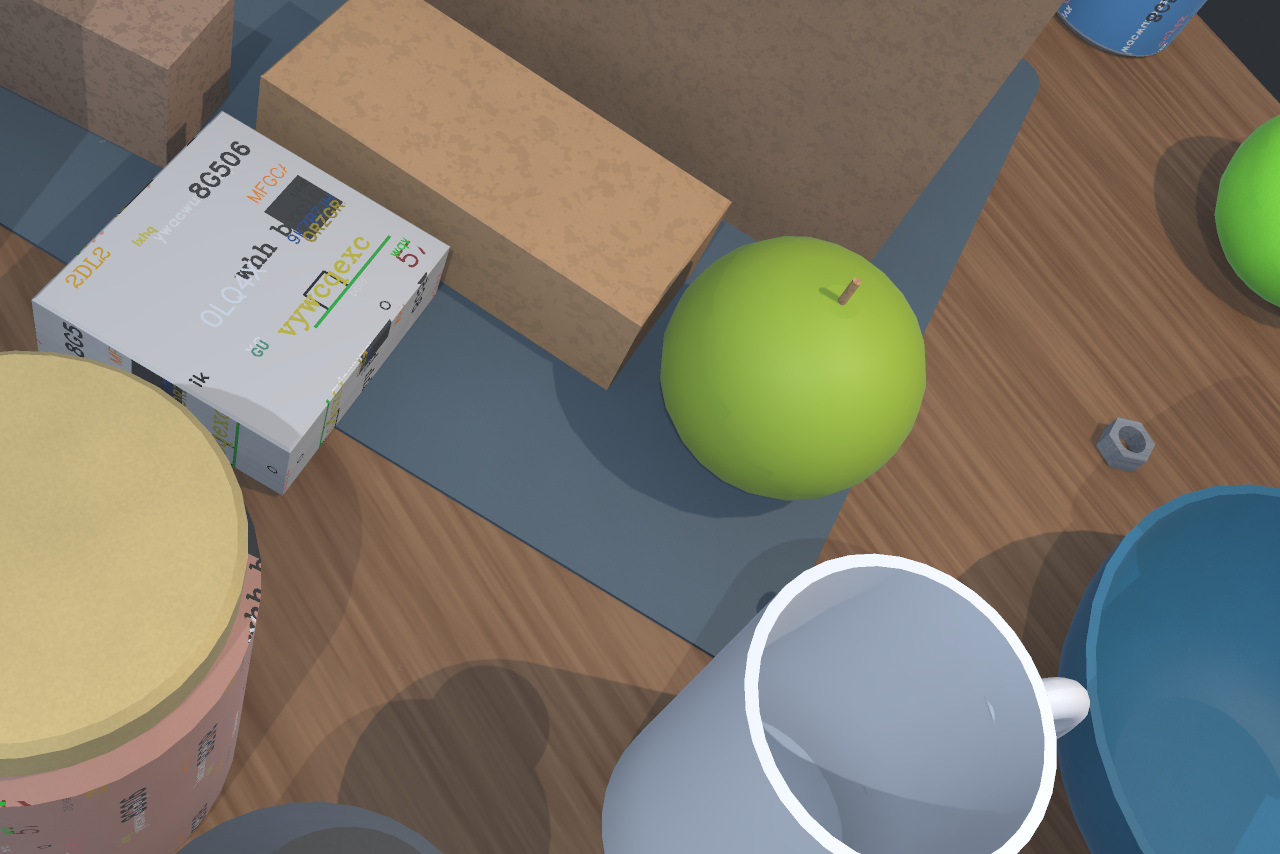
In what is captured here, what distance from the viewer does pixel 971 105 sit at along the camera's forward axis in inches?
16.06

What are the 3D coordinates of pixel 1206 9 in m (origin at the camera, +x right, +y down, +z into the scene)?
(0.842, -0.621, 2.062)

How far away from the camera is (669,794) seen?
0.324m

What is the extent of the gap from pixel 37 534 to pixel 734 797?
14.7cm

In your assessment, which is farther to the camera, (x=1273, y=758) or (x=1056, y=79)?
(x=1056, y=79)

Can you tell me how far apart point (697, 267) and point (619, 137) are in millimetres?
58

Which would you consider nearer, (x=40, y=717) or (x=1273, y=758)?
(x=40, y=717)

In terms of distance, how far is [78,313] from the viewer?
369 millimetres

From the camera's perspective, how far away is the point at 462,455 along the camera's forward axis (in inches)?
16.30

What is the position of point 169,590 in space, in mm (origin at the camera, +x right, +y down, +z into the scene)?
(-85, 30, 250)

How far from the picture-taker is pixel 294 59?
41.8 cm

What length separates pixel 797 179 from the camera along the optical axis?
0.460 m

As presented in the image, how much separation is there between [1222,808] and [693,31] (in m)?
0.293

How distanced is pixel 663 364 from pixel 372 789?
0.477 ft

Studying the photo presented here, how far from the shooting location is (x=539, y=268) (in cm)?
41.2

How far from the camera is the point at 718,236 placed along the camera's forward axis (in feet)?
1.593

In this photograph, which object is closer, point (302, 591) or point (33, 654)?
point (33, 654)
